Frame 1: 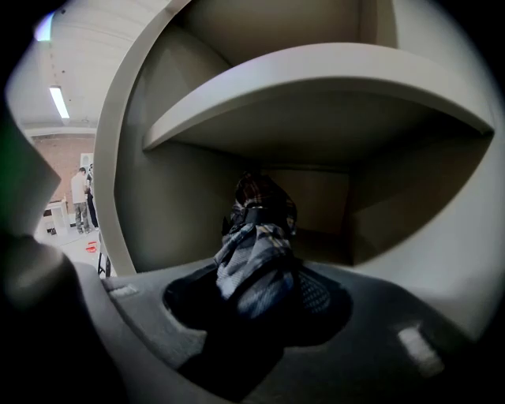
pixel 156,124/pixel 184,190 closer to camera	Pixel 156,124
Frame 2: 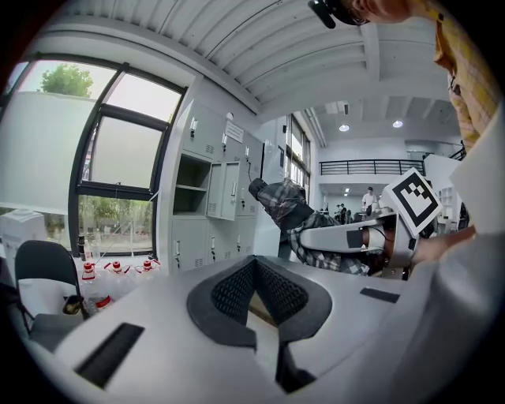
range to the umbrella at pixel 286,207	180 mm
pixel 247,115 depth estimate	1791 mm
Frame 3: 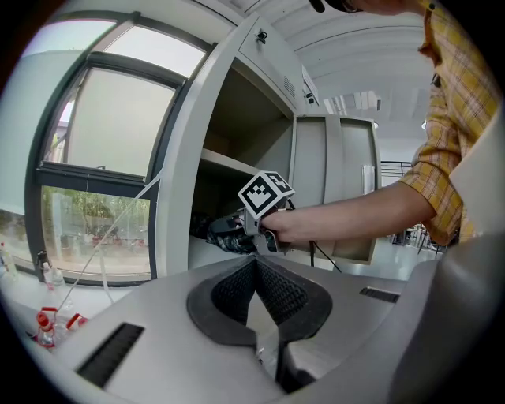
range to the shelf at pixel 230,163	257 mm
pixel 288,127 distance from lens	358 mm
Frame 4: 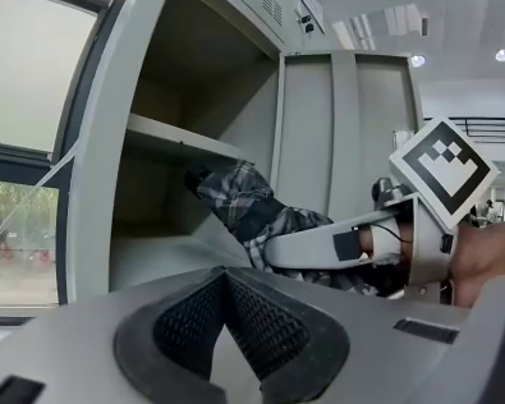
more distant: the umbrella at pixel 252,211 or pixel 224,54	Pixel 224,54
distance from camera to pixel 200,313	87 mm
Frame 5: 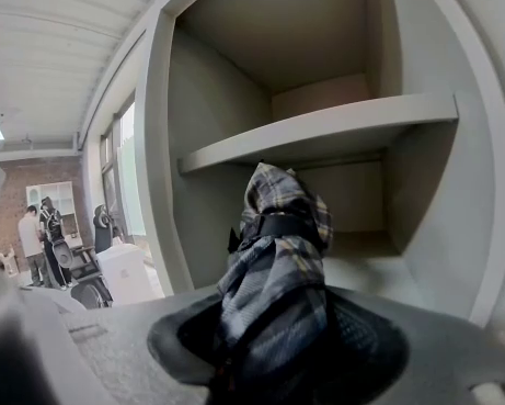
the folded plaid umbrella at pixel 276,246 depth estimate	95 mm
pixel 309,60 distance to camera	301 mm
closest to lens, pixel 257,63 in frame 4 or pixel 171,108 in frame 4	Pixel 257,63 in frame 4
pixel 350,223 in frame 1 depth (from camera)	250 mm
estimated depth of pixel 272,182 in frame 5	127 mm
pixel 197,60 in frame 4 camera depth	373 mm
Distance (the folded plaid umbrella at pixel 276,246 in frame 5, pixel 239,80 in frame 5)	393 mm
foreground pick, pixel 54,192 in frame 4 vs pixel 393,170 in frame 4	Pixel 393,170 in frame 4
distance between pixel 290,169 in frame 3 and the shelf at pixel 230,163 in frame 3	176 mm
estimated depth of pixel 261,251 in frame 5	95 mm
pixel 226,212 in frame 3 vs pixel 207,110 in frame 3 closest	Pixel 207,110 in frame 3
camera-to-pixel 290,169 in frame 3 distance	333 mm
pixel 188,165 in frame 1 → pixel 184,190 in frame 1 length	41 mm
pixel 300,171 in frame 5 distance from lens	483 mm
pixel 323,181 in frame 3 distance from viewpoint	298 mm
